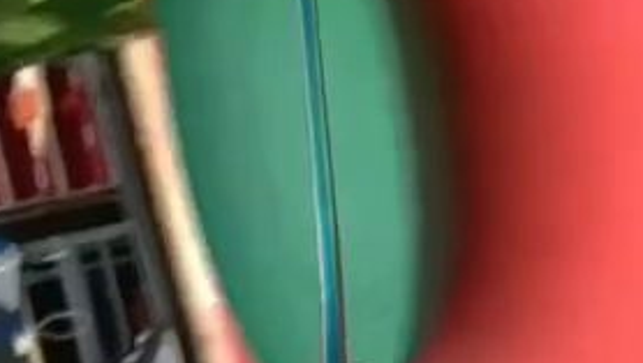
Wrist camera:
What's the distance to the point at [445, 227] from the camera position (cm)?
Its depth is about 22.5 centimeters.
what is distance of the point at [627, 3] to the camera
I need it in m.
It's 0.182 meters away.
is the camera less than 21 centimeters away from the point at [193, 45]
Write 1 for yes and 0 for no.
0
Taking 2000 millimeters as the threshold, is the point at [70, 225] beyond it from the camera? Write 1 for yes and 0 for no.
1
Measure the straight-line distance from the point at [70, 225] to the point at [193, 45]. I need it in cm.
361.6 centimeters or so.
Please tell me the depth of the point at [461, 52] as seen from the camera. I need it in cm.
Close to 24.2 centimeters.
